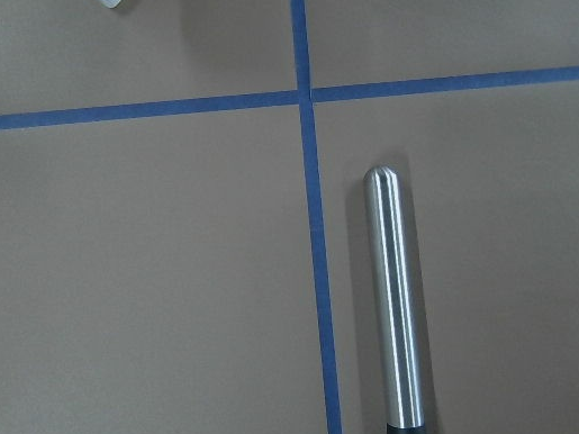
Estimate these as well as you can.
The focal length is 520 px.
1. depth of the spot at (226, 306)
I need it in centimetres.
Close to 36.6 cm.
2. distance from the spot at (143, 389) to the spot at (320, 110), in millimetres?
roughly 231 mm
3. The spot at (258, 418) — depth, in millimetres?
367 mm, roughly.
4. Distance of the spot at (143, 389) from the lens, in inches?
Approximately 14.4 in.
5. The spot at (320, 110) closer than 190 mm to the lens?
no
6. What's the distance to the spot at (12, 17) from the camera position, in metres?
Maybe 0.358 m.
